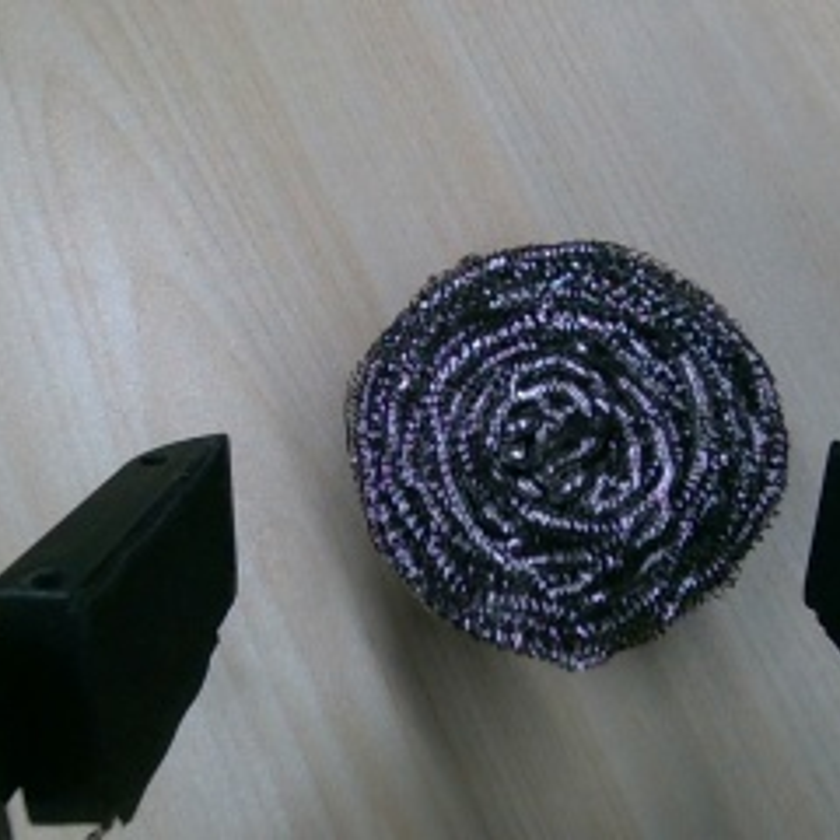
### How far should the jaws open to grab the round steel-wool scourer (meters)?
approx. 0.056 metres

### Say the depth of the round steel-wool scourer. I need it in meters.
approx. 0.097 metres

